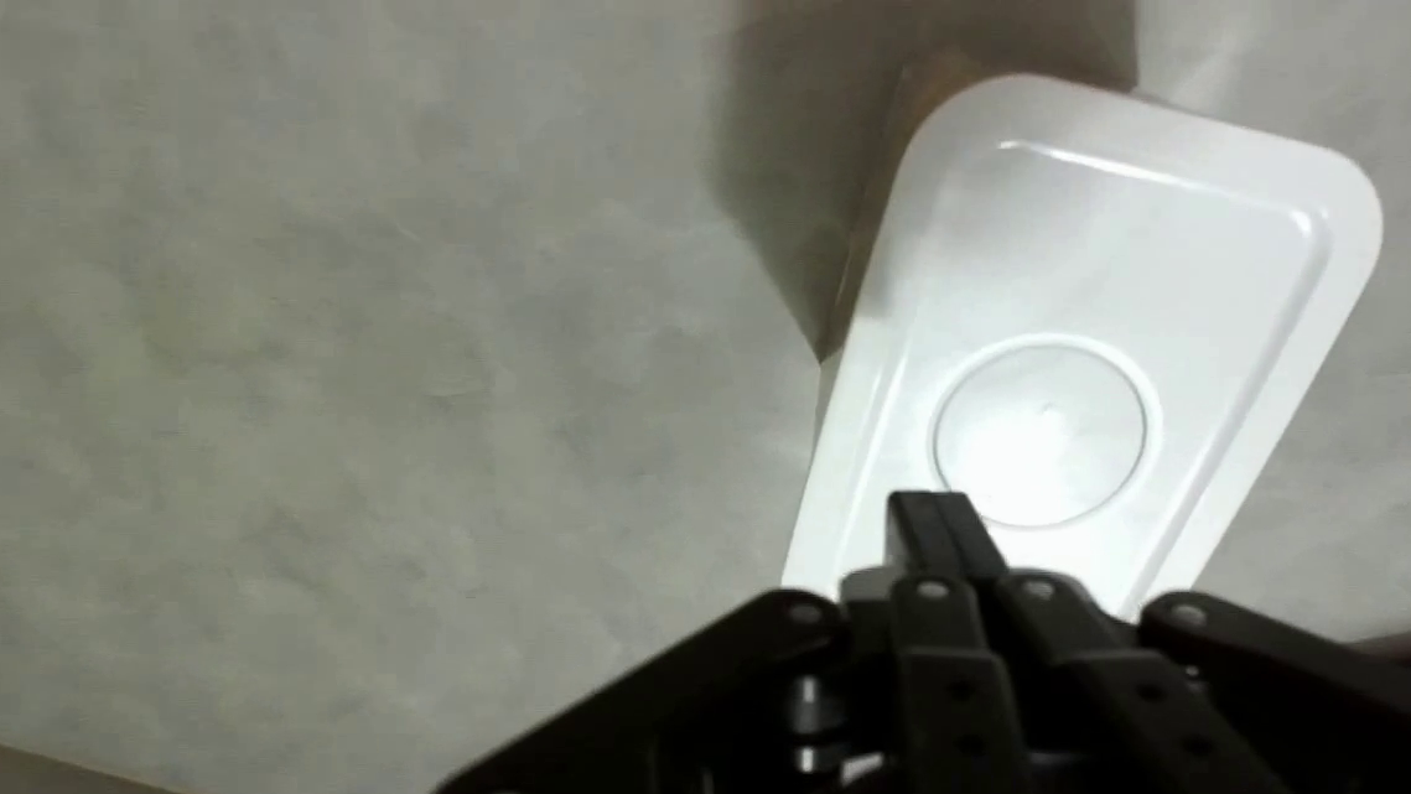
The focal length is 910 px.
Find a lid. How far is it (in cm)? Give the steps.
Position in the image: (1096, 260)
Endpoints: (851, 313), (1285, 428)
Span in the image = sqrt((1285 - 851)**2 + (428 - 313)**2) = 449 px
Real span ~ 10.7 cm
Distance from the camera = focal length * real span / span in the image = 910 * 10.7 / 449 = 21.7 cm
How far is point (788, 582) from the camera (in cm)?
25.7
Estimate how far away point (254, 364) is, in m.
0.43
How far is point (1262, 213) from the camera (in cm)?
19.3
